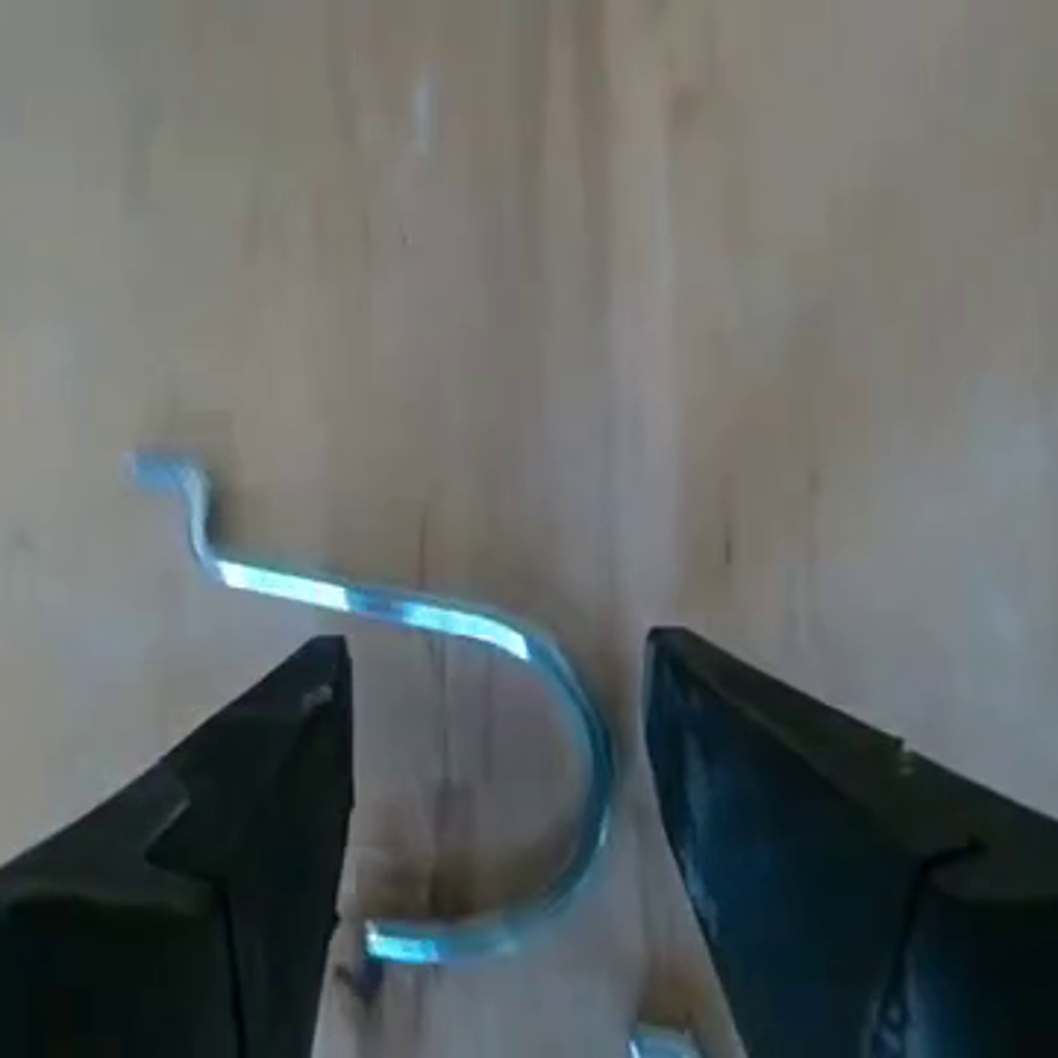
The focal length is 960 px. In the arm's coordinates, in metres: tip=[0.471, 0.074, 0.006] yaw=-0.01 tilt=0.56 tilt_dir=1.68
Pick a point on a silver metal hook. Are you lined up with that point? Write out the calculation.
Silver metal hook: at (477, 627)
Where the gripper would land: (491, 687)
Gap right in the image ≈ -0.001 m
Gap up in the image ≈ 0.007 m
Image right, in the arm's axes = (cos(yaw), sin(yaw)) = (cos(-0.01), sin(-0.01)) = (1.000, -0.010)
Image up, in the arm's axes = (-sin(yaw), cos(yaw)) = (0.010, 1.000)
Move = gap right · image right + gap up · image up = -0.001 · (1.000, -0.010) + 0.007 · (0.010, 1.000) = (-0.001, 0.007) m
Goal = tip + move = (0.471, 0.074) + (-0.001, 0.007) = (0.470, 0.081) m
Length of the move = √((-0.001)² + 0.007²) = 0.007 m
Lined up (within 0.02 m)? 0.007 < 0.02, so yes
